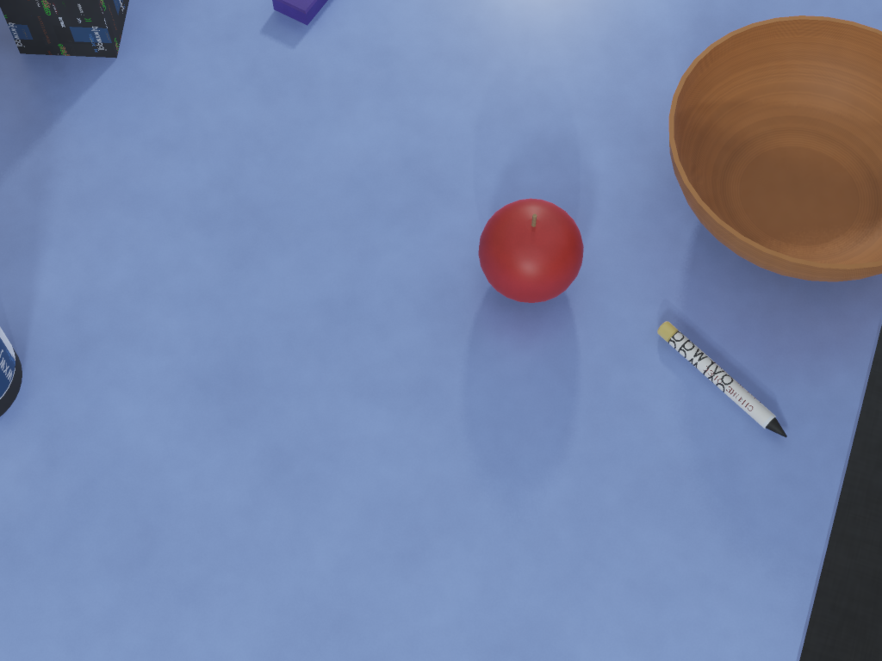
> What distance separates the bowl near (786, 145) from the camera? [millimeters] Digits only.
876
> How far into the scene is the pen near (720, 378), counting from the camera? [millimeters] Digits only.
793
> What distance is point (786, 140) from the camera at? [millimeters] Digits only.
877
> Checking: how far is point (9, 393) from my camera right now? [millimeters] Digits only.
789
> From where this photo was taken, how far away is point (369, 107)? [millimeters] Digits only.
897
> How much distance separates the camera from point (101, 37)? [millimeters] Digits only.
898
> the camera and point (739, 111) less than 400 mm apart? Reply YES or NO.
NO
